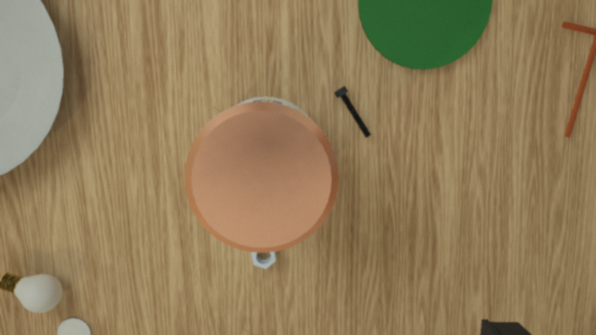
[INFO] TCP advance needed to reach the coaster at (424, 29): 23.6 cm
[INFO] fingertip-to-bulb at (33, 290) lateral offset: left by 15.9 cm
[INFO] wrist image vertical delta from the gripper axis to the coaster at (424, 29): up by 8.7 cm
